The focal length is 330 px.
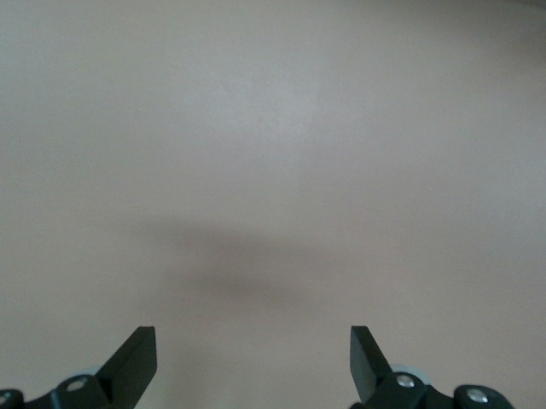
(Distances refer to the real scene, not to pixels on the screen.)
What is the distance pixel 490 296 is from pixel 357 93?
0.448 meters

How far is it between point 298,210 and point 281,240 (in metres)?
0.062

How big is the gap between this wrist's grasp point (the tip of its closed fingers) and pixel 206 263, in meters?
0.436

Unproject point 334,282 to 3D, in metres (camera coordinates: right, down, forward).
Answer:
(0.107, 0.134, 0.597)

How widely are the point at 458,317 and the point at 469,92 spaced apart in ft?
1.326

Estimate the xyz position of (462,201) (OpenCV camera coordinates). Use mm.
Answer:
(334, -12, 586)

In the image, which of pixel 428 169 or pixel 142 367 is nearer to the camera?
pixel 142 367

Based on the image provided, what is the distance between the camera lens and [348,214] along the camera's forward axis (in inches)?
22.95

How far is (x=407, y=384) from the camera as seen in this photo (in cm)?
10.2

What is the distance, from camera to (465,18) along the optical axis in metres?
0.556

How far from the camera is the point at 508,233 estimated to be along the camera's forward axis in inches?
23.58

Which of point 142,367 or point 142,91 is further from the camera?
point 142,91

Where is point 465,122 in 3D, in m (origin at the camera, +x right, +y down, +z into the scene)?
(0.328, -0.149, 0.568)

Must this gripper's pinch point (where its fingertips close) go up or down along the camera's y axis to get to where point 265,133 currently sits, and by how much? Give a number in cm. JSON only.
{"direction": "up", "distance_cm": 18.9}

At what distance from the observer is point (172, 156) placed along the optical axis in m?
0.558

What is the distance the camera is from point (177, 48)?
1.765 feet

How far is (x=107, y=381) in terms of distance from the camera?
111mm

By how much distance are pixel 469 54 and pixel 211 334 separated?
2.183 feet

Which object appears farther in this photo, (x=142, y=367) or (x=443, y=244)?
(x=443, y=244)

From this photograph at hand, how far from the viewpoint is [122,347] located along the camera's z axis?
0.422 ft

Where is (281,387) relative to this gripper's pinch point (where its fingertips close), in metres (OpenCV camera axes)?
(0.020, 0.272, 0.447)

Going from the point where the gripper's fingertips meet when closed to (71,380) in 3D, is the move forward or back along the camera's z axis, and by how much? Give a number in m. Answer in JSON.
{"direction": "back", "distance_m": 0.058}

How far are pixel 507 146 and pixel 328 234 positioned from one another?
1.150ft

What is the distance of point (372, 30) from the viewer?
54.6cm

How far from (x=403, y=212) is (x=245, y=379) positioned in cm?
42.0
